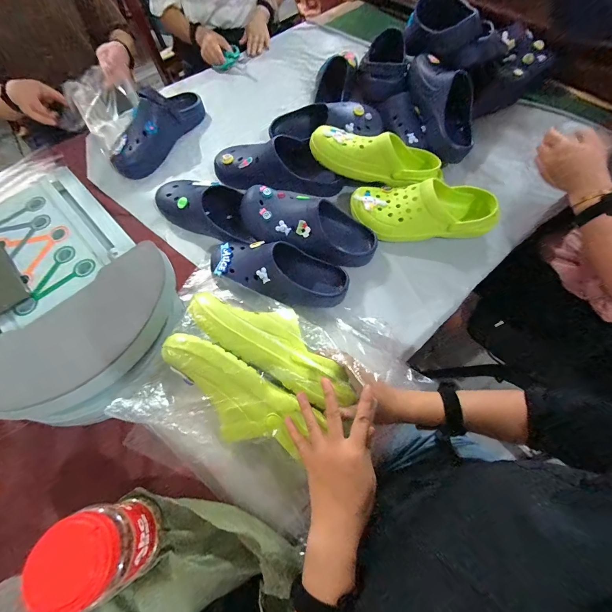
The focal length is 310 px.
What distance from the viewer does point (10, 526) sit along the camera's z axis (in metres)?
0.452

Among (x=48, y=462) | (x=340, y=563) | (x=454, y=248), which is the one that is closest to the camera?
(x=340, y=563)

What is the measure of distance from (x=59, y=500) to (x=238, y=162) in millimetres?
668

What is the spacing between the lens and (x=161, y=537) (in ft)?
1.385

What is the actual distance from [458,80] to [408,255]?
14.64 inches

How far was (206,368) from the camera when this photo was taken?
41.5 centimetres

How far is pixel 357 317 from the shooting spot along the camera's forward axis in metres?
0.560

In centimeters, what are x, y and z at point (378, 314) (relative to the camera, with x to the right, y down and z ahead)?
(13.2, 1.6, 56.2)

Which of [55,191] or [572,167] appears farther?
[55,191]

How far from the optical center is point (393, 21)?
89.6cm

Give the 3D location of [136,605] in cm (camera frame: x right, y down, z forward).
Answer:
(-21.4, 37.8, 38.6)

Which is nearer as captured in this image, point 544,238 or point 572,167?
point 572,167

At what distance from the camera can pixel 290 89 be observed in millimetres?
838

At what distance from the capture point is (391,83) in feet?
2.178

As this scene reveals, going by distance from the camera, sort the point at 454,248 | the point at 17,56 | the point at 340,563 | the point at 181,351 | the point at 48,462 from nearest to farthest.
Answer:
the point at 340,563 → the point at 181,351 → the point at 48,462 → the point at 454,248 → the point at 17,56

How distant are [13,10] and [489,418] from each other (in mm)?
1286

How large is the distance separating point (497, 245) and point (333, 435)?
1.658 ft

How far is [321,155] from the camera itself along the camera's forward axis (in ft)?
2.005

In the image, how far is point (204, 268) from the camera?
61.0 centimetres

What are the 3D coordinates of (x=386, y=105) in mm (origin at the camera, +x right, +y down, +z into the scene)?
(181, -449, 687)

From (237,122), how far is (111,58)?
0.323m

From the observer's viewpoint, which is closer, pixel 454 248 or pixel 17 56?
pixel 454 248

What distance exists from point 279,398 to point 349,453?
0.119 metres
